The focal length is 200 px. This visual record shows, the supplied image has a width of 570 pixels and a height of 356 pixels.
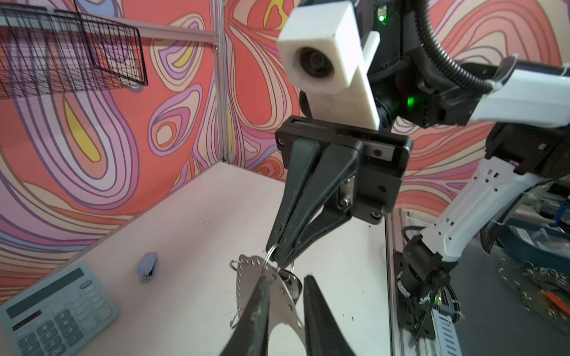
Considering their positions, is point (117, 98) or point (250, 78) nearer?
point (117, 98)

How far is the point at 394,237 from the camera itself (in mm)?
634

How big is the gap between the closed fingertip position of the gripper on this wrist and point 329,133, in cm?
10.5

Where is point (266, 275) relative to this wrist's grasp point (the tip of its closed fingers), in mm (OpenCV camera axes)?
(-12, 9, 31)

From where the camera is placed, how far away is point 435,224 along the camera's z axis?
41.7cm

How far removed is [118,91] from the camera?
1.642 feet

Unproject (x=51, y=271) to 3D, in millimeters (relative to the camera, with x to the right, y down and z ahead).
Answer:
(-544, 208, 461)

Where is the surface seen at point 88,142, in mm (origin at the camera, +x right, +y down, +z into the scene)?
(-466, -73, 469)

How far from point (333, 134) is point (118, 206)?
2.193 ft

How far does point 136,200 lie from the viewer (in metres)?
0.609

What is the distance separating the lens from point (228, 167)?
87.1 centimetres

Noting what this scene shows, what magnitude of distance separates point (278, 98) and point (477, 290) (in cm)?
79.1

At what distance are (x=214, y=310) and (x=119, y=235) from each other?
1.125 ft

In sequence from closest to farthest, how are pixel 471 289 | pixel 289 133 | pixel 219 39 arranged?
pixel 289 133 < pixel 471 289 < pixel 219 39

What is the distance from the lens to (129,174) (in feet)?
1.879

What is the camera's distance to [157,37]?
1.726 feet

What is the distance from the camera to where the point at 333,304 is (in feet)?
1.474

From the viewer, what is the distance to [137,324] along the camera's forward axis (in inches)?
15.04

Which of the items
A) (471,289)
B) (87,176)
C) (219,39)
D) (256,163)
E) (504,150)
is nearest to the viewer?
(504,150)

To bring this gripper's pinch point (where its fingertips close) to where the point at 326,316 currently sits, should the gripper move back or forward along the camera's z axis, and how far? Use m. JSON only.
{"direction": "back", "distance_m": 0.024}

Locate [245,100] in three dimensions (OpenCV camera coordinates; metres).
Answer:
(-0.164, -0.282, 0.799)

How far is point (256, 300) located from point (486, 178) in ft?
1.487

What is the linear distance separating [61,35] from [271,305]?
1.891ft

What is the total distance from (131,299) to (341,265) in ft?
1.594

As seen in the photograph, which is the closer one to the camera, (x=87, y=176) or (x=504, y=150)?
(x=504, y=150)

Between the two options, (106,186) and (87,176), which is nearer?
(87,176)

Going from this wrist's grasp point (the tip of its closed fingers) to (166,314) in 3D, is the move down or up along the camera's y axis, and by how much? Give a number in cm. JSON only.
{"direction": "down", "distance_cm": 21.3}
